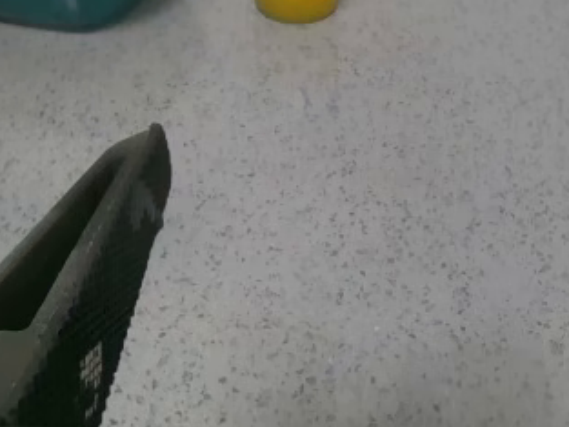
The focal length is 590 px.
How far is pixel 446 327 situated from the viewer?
0.963ft

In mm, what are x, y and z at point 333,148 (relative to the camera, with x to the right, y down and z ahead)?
(33, -43, 383)

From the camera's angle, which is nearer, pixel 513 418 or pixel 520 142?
pixel 513 418

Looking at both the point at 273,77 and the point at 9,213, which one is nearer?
the point at 9,213

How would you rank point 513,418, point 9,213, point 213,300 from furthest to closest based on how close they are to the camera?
point 9,213, point 213,300, point 513,418

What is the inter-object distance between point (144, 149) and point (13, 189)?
0.284 m

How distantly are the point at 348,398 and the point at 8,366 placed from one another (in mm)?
217

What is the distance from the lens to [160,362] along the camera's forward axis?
11.28 inches

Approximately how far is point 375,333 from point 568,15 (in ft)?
1.206

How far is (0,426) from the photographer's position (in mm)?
69

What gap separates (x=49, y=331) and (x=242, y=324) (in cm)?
22.4

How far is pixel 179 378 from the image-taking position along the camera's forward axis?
0.281 metres

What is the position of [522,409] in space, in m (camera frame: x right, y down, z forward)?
(0.109, 0.089, 0.265)

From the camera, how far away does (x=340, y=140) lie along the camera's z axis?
387mm

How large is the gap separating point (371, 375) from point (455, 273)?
77 millimetres

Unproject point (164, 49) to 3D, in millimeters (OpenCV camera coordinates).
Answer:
(-92, -127, 461)

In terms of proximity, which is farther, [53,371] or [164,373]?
[164,373]

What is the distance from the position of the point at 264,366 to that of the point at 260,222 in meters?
0.089

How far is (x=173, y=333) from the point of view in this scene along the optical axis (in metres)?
0.297

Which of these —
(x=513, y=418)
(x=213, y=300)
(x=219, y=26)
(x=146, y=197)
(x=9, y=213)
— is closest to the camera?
(x=146, y=197)

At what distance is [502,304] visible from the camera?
0.301 metres

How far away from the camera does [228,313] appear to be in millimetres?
303

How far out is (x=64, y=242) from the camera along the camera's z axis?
95 millimetres
